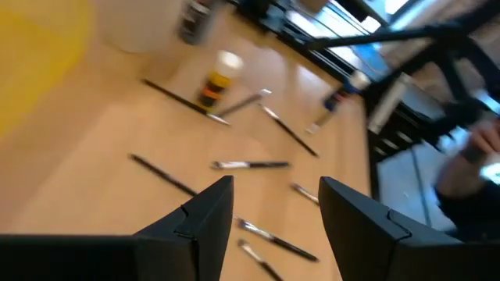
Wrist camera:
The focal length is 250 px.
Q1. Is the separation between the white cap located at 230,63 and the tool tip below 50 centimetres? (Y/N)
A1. Y

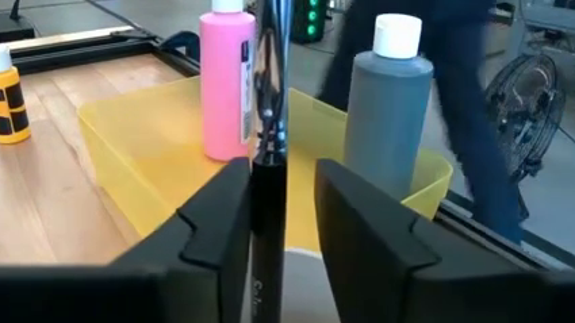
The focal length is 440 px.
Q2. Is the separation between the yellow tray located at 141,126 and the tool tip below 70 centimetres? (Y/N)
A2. Y

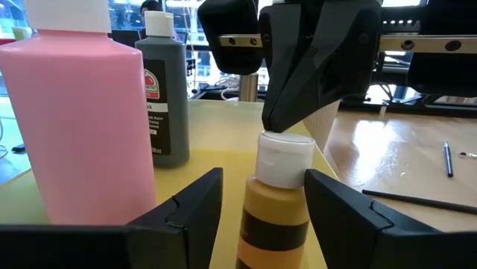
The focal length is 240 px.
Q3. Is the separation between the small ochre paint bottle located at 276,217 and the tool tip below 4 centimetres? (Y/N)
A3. Y

